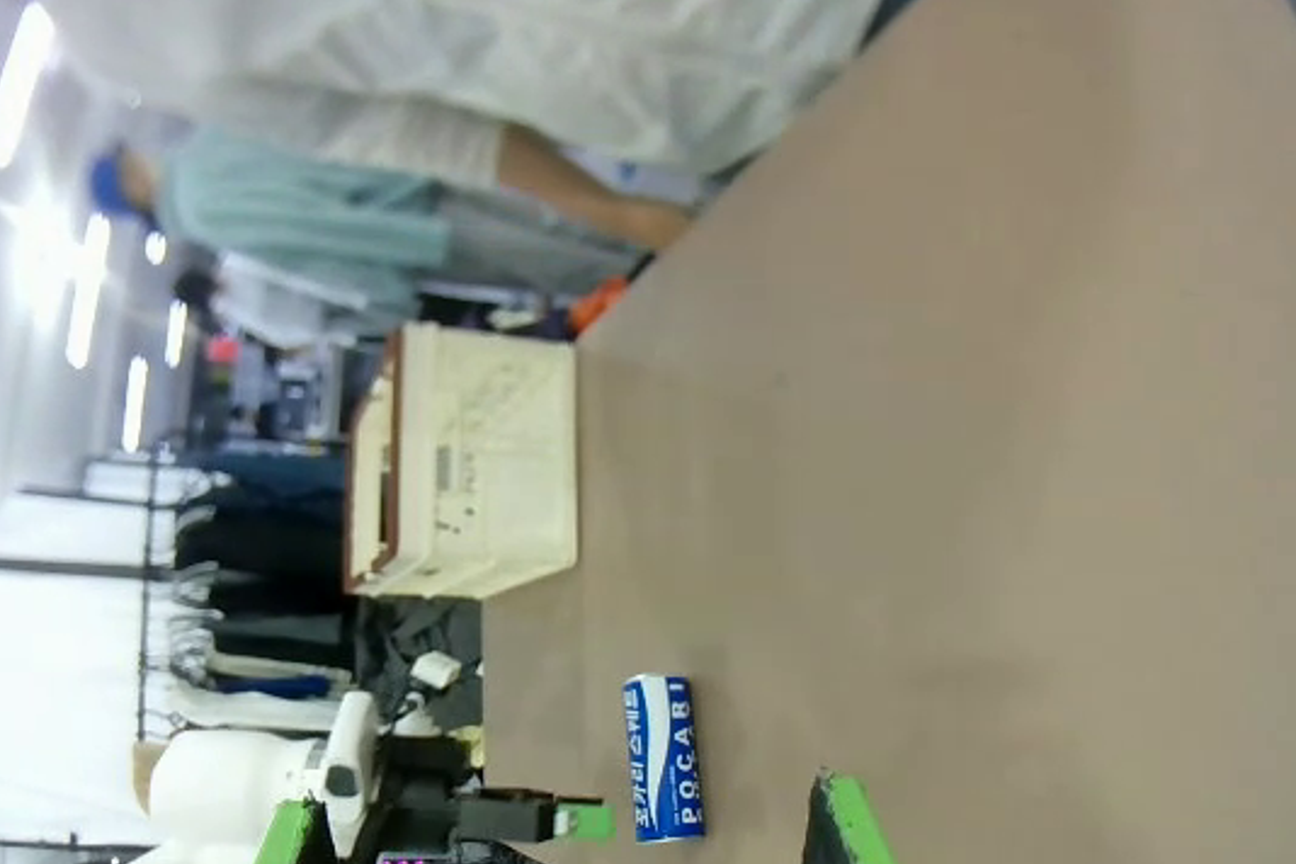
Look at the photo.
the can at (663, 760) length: 0.130 metres
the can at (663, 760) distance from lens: 0.664 metres
